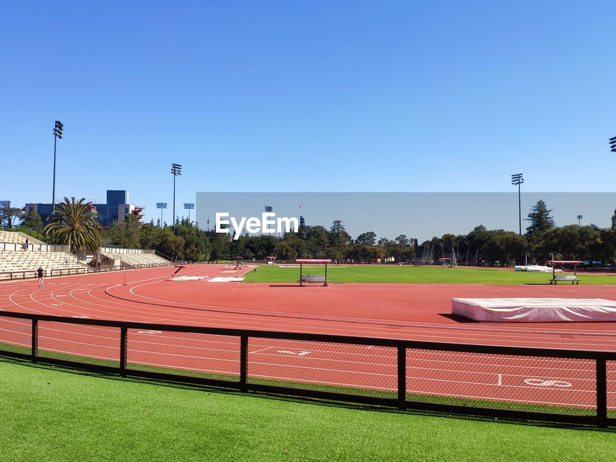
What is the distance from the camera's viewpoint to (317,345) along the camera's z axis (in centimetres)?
1367

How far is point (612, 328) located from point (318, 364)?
14.1 metres

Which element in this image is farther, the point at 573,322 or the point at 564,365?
the point at 573,322

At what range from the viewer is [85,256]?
71.4 m

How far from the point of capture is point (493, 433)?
519 cm

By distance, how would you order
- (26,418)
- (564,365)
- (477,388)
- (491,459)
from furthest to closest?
1. (564,365)
2. (477,388)
3. (26,418)
4. (491,459)

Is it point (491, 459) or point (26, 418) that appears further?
point (26, 418)

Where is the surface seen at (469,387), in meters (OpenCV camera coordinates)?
(3.66, 3.56, 9.82)

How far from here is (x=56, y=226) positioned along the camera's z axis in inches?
2811

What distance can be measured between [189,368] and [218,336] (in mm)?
4302

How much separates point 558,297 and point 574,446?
3064 centimetres

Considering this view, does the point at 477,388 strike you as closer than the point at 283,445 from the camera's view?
No

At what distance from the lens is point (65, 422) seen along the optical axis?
5325mm

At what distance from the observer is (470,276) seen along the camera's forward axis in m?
63.2

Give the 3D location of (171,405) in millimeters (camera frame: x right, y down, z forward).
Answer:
(-1930, 2469, 6079)

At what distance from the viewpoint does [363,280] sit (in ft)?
161

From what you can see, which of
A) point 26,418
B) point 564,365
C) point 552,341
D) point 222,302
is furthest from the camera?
point 222,302

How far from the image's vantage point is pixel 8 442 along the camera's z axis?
15.6 feet

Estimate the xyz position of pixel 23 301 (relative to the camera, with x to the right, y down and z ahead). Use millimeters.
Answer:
(-17140, 4244, 25752)

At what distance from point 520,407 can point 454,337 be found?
8824 mm

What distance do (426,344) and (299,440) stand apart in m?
2.59

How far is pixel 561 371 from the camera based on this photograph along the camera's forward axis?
438 inches

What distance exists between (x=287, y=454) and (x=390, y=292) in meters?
30.3
